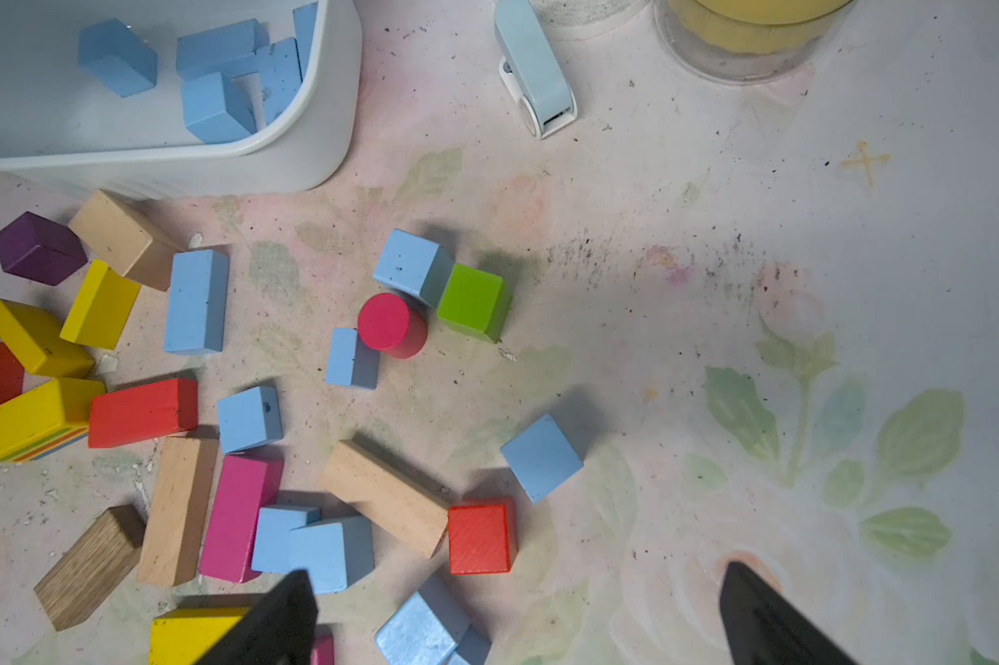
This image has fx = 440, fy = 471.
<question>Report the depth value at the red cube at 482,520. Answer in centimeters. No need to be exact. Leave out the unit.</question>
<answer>21</answer>
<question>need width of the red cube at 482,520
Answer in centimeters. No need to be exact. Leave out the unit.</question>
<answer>3</answer>
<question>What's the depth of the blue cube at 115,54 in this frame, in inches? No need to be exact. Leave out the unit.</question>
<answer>12</answer>
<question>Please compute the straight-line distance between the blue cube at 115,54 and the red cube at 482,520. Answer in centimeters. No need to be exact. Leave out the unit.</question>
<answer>38</answer>
